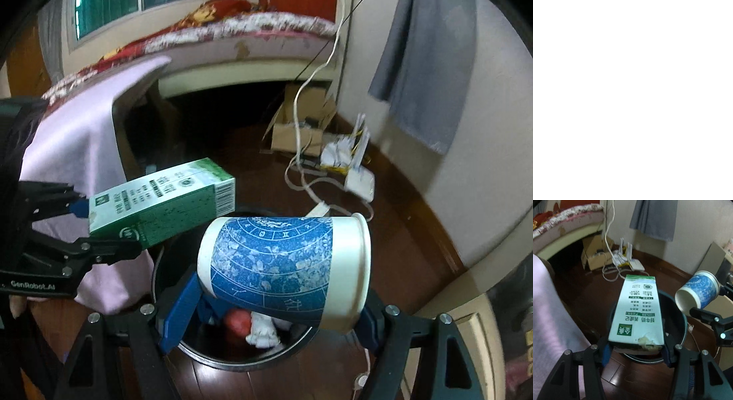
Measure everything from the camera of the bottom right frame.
1. How far back from the lens is the cup at (697,294)?
That's 12.0 centimeters.
2. The spot at pixel (576,362): less than 2.4 centimeters from camera? Return a boolean.
False
3. Can you tell how much farther the camera is from the cardboard box at (595,257) than from the spot at pixel (601,311)?
Roughly 11.9 centimeters farther from the camera.
4. What depth does the camera see the spot at pixel (670,231) at?
Estimated at 40.8 centimeters.
5. Of the spot at pixel (668,261) and the spot at pixel (658,313), which one is farther from the camera?
the spot at pixel (668,261)
6. Quick one: depth of the spot at pixel (585,249)?
It's roughly 73.1 centimeters from the lens.
7. Distance of the spot at pixel (628,249) from the lens?
Roughly 71.6 centimeters.
8. If I drew a straight line from the cup at (697,294) to the cardboard box at (595,257), how long would it be?
Around 72.7 centimeters.
